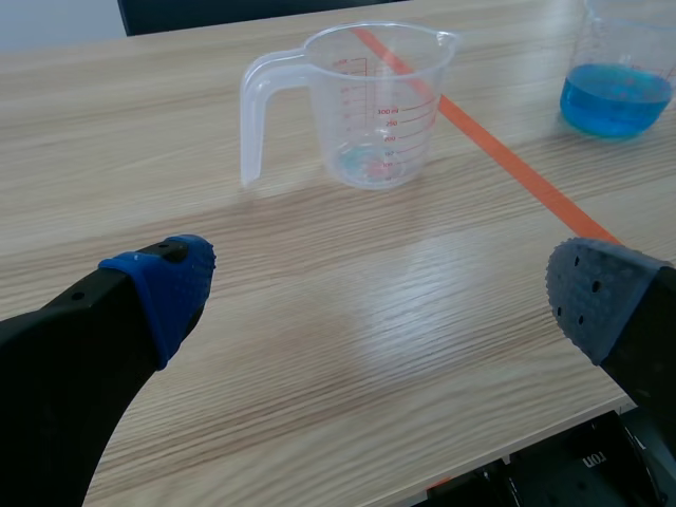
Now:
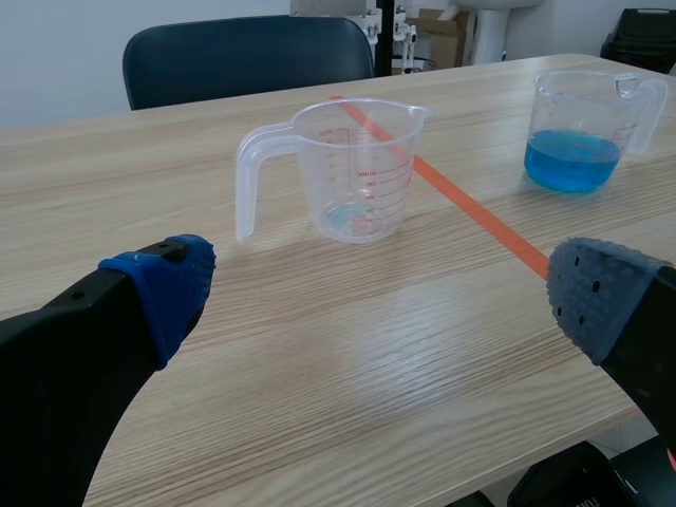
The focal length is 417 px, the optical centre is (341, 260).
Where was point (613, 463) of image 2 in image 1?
[624, 419]
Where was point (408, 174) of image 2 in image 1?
[432, 113]
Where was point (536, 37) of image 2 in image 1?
out of view
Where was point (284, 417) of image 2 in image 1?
[293, 379]
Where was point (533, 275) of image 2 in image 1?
[565, 229]
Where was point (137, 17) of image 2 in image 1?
out of view
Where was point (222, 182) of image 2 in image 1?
[226, 118]
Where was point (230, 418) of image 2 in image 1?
[236, 378]
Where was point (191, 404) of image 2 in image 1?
[194, 362]
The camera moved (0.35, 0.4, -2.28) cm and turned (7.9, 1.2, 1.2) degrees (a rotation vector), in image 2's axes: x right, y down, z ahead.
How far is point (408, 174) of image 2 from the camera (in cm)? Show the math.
Same point in image 1: (432, 113)
Lens distortion: small
Without the rotation = (432, 113) rotated by (-7.9, -1.2, -1.2) degrees = (417, 174)
Disparity in x = 417 - 408 = 9 px, too small to triangulate
Estimated depth ≈ 30.1 cm
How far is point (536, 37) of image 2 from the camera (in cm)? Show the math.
Same point in image 1: out of view, so can't triangulate
Estimated depth ≈ 232.9 cm
